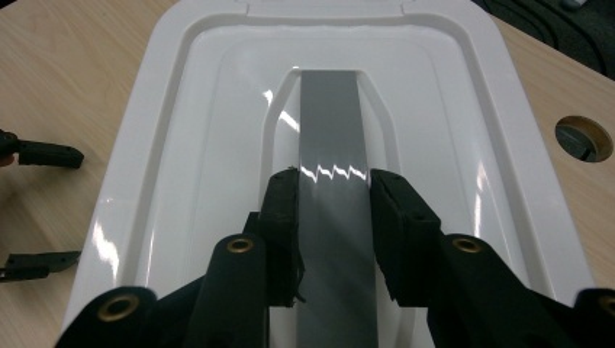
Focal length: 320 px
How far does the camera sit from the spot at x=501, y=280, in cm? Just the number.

5.8

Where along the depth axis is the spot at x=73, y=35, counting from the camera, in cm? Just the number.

33.7

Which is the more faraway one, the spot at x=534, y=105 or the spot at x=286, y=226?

spot at x=534, y=105

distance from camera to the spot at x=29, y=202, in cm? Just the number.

26.1

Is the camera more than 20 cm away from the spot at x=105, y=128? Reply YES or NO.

YES.

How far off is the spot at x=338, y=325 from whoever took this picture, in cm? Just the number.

8.0

